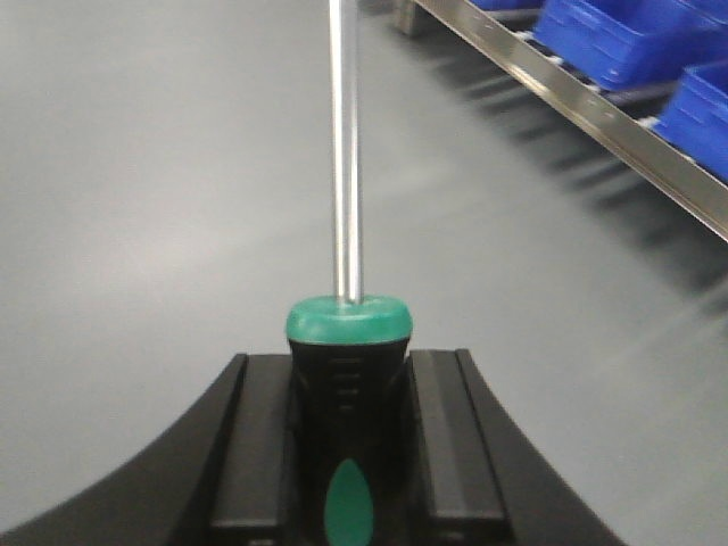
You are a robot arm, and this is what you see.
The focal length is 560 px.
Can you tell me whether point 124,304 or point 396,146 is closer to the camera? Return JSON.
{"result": "point 124,304"}
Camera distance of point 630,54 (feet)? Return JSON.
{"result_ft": 4.7}
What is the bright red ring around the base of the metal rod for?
The ring around the base of the rod is green, not red, and the photo doesn't show what it is for.
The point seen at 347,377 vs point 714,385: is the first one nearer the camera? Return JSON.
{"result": true}
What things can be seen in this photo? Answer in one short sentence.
A shiny metal rod with a green collar, black gripper parts, a grey floor, a metal rail and some blue bins are in view.
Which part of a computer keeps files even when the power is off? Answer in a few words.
The storage drive
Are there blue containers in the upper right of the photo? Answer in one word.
Yes
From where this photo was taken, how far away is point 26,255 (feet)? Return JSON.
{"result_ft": 4.5}
